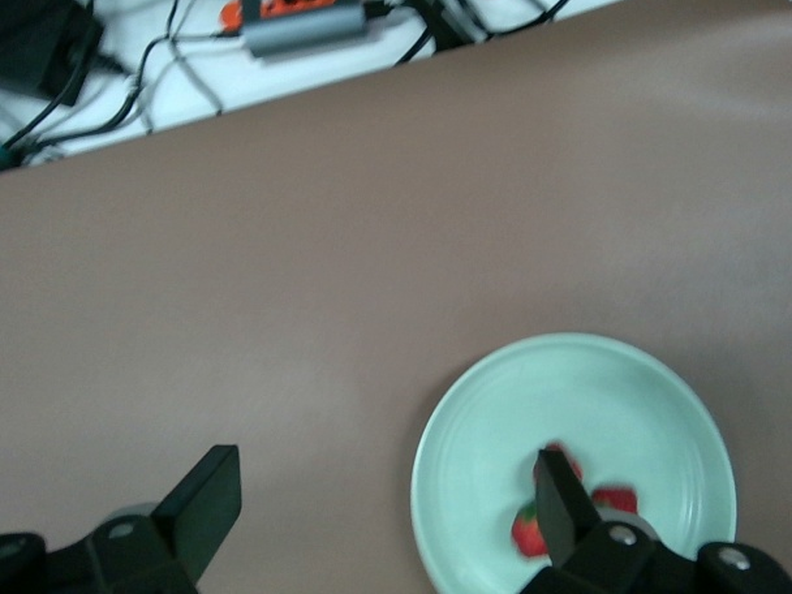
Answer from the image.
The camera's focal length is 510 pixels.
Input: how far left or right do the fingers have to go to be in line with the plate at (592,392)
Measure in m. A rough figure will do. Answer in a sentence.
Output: Lining my fingers up with the plate at (592,392) takes a sideways move of 0.13 m right.
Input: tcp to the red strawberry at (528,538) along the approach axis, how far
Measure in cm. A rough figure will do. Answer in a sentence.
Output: To be level with the red strawberry at (528,538), the gripper must still advance 13 cm.
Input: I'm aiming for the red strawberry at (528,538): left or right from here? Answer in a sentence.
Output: Relative to my fingers, the red strawberry at (528,538) is on my right.
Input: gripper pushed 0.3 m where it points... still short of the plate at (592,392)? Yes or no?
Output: No.
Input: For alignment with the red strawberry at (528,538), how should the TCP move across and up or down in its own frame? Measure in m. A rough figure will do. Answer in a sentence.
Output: The in-plane displacement from the gripper axis to the red strawberry at (528,538) amounts to 0.08 m right and 0.10 m down.
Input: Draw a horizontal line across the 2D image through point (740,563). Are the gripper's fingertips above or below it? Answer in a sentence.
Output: The gripper's fingertips appear above point (740,563) in the 2D image.
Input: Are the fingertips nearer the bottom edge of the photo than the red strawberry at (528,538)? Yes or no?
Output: No.
